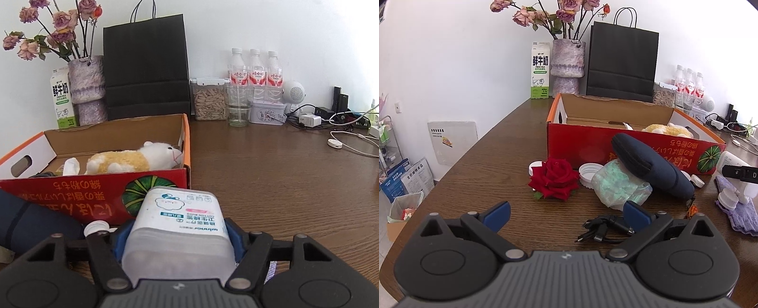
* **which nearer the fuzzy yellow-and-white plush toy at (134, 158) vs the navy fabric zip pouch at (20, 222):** navy fabric zip pouch
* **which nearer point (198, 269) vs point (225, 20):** point (198, 269)
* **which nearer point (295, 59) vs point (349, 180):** point (349, 180)
